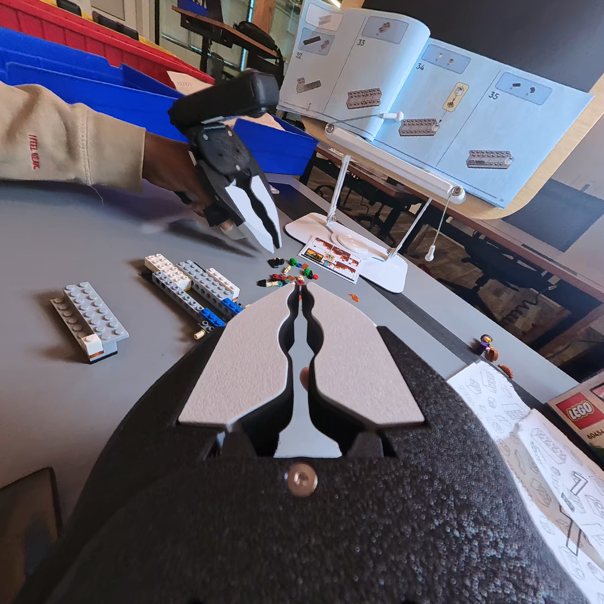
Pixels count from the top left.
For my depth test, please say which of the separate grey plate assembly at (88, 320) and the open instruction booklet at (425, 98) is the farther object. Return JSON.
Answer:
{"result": "open instruction booklet"}
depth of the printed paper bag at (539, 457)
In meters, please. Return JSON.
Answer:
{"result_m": 0.226}
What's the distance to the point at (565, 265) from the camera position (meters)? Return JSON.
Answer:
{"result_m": 1.270}
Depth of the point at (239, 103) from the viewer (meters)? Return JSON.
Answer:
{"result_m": 0.231}
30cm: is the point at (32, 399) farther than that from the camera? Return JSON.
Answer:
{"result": false}
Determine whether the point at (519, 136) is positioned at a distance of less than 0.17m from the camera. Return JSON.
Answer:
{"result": false}
